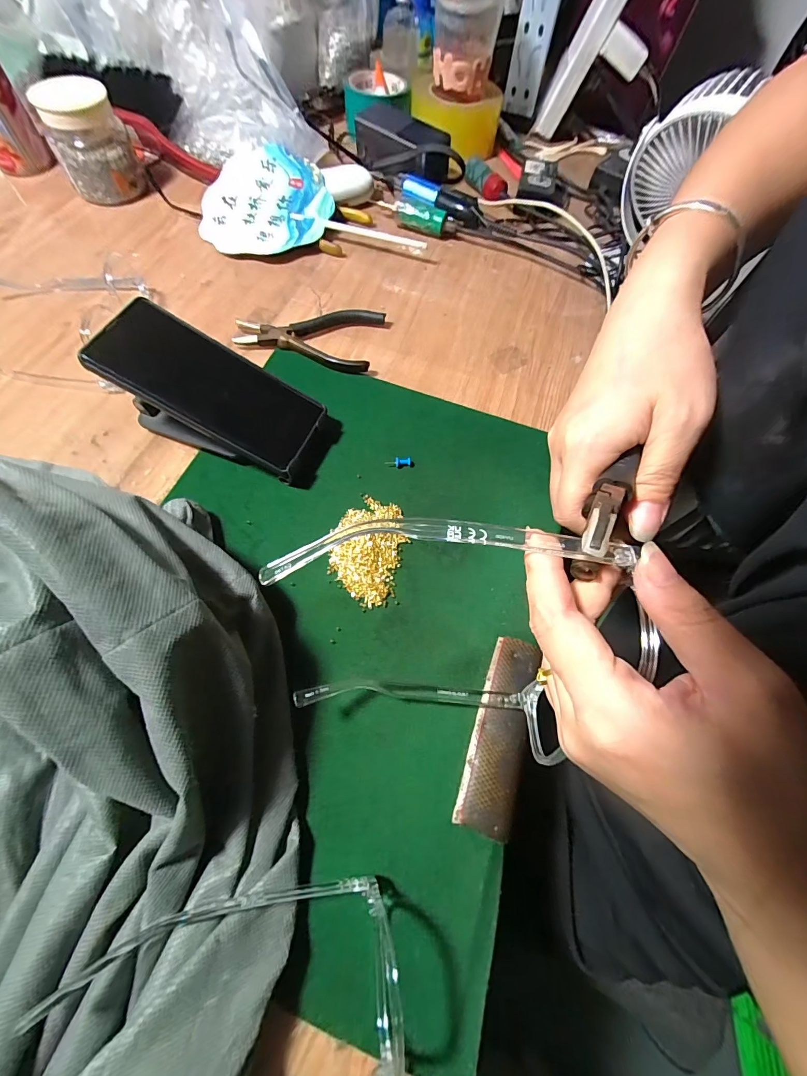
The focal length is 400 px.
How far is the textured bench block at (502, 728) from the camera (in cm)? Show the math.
Opposite edges: (525, 641), (480, 833)
Real span ≈ 12.9 cm
Span in pixels = √((525 − 480)² + (833 − 641)²) = 197 px
Distance from the camera = focal length × real span / span in pixels = 400 × 12.9 / 197 = 26.2 cm
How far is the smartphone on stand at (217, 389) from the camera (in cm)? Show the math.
Opposite edges: (98, 332), (318, 464)
Real span ≈ 21.8 cm
Span in pixels = √((318 − 98)² + (464 − 332)²) = 257 px
Distance from the camera = focal length × real span / span in pixels = 400 × 21.8 / 257 = 33.9 cm
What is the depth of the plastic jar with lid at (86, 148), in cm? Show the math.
Opposite edges: (58, 76), (122, 205)
Real span ≈ 17.0 cm
Span in pixels = √((122 − 58)² + (205 − 76)²) = 144 px
Distance from the camera = focal length × real span / span in pixels = 400 × 17.0 / 144 = 47.2 cm
